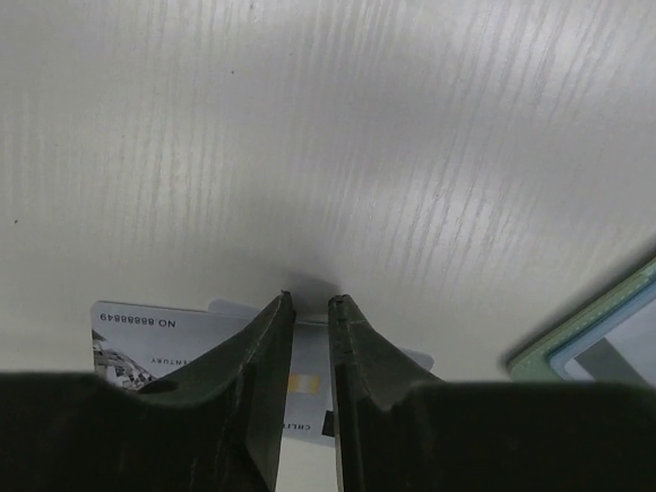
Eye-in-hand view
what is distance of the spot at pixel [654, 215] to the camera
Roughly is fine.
15 centimeters

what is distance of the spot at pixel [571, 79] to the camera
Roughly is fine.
13 centimeters

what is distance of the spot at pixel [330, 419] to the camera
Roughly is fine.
17 centimeters

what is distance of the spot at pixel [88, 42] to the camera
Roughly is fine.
12 centimeters

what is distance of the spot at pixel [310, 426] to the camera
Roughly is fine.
17 centimeters

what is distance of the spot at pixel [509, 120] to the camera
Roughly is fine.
13 centimeters

